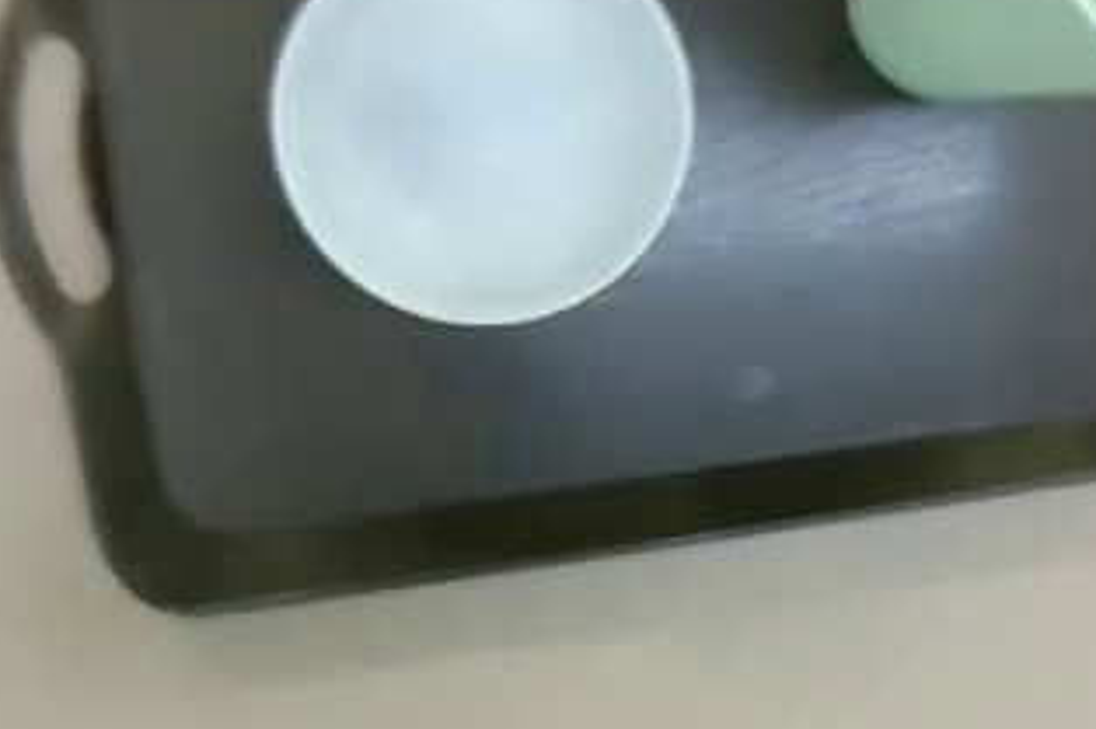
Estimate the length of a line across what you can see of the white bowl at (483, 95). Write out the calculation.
Physical size ~ 12.8 cm
Opposite edges: (270, 115), (692, 115)
Apparent size = 692 - 270 = 422 px
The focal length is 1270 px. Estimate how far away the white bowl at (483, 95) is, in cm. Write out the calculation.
Depth = focal length * physical size / apparent size = 1270 * 12.8 / 422 = 38.5 cm
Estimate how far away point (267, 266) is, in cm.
38.9
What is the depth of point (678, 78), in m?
0.363
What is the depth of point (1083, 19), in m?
0.251
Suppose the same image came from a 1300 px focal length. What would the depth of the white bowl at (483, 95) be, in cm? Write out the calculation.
Depth = focal length * physical size / apparent size = 1300 * 12.8 / 422 = 39.4 cm
